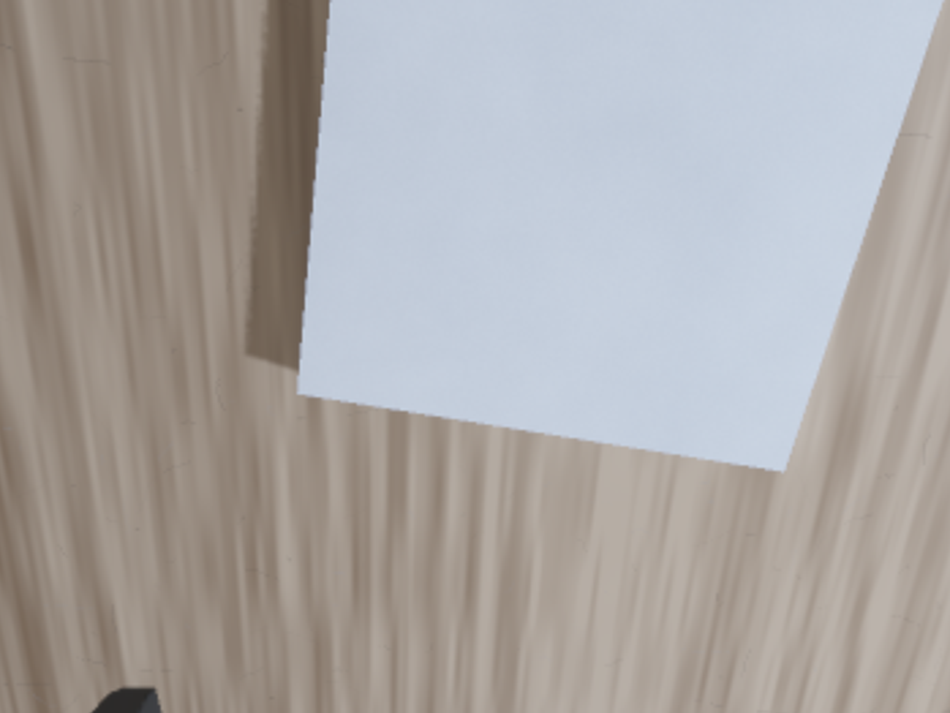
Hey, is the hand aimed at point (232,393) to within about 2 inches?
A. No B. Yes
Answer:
A. No
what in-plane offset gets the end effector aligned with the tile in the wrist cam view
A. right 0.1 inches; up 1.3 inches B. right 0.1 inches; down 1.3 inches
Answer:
A. right 0.1 inches; up 1.3 inches
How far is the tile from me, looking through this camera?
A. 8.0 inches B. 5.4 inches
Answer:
A. 8.0 inches
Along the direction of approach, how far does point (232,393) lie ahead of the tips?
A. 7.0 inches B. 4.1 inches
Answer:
B. 4.1 inches
